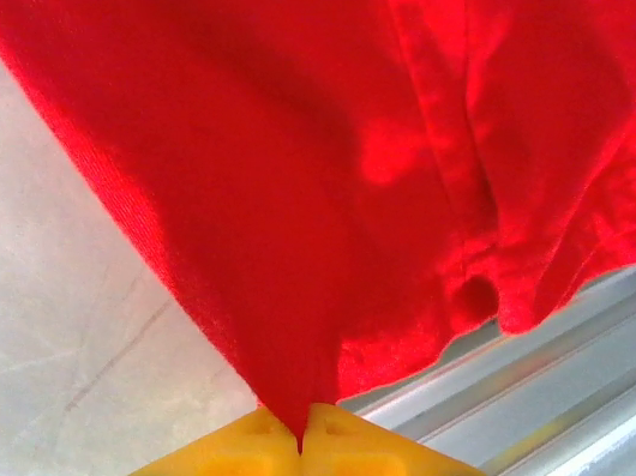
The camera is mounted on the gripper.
From the lens, pixel [7, 369] is about 0.096 m away.
Pixel [165, 393] appears at a camera distance of 0.110 m.
Between pixel [357, 233] and pixel [76, 227], the more distant from the lens is pixel [357, 233].
The estimated distance from pixel [165, 393] to pixel [574, 31] is 0.146 m.
The direct distance between pixel [399, 84] and pixel [76, 227] works out to 0.085 m.
